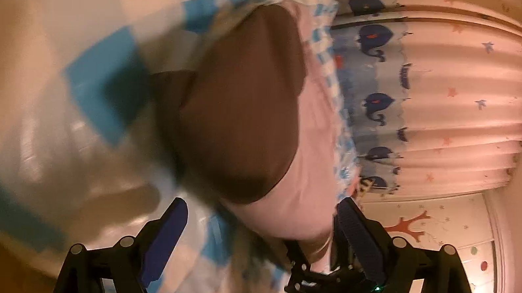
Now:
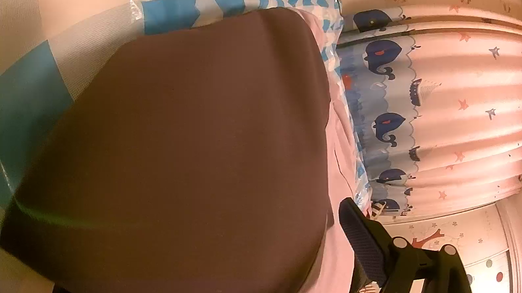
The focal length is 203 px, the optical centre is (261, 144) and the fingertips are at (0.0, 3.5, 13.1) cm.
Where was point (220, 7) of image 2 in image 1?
[231, 2]
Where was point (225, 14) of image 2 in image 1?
[234, 7]
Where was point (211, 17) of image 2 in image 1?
[225, 10]
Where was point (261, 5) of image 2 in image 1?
out of view
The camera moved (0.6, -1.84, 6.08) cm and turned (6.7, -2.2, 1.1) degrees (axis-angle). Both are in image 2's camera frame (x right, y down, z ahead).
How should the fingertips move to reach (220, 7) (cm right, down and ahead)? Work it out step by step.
Same point in image 1: (231, 2)
Lens distortion: too large to triangulate
Depth ≈ 14.6 cm
Right of the camera ≈ -3.6 cm
Down from the camera ≈ -12.1 cm
From the fingertips = (right, down, depth) - fingertips = (-3.6, -12.1, 14.6) - (0.0, 3.5, 13.1) = (-3.6, -15.6, 1.5) cm
Is that point where the fingertips would close? no
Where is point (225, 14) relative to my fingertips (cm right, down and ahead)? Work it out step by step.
Same point in image 1: (234, 7)
Lens distortion: too large to triangulate
Depth ≈ 15.7 cm
Right of the camera ≈ -3.3 cm
Down from the camera ≈ -12.0 cm
From the fingertips = (right, down, depth) - fingertips = (-3.3, -12.0, 15.7) - (0.0, 3.5, 13.1) = (-3.3, -15.5, 2.6) cm
Is that point where the fingertips would close? no
